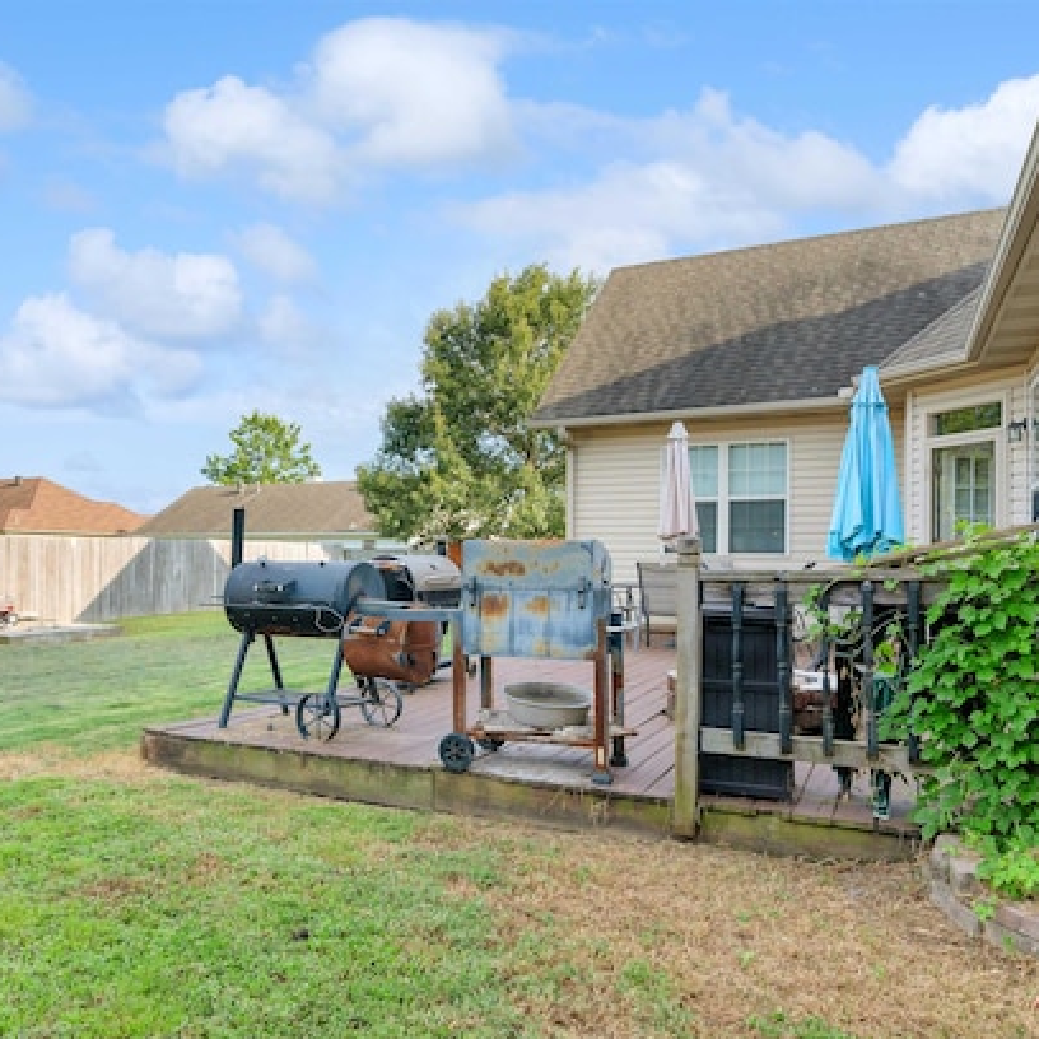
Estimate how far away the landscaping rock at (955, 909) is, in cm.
278.4
